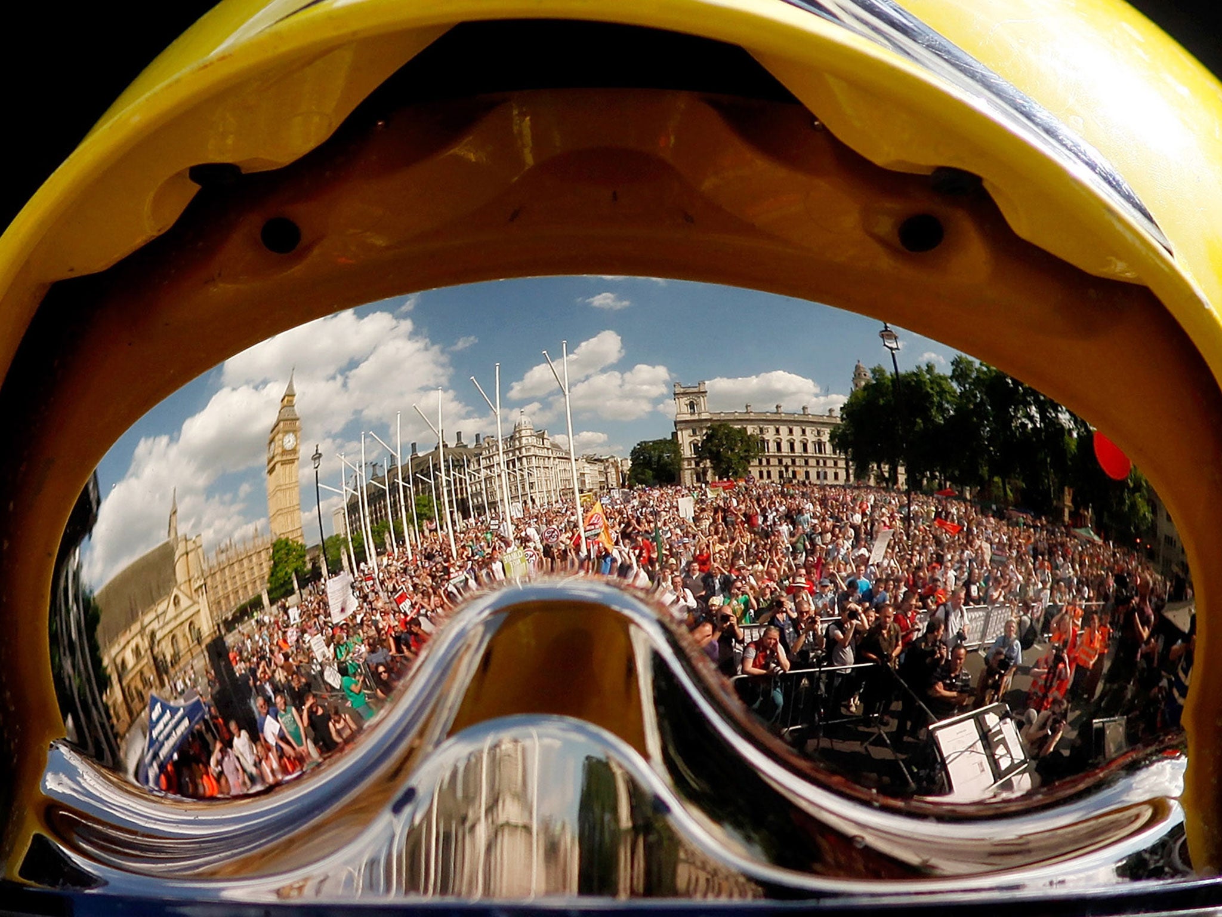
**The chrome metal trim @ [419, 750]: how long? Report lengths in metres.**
I'd guess 0.185 m.

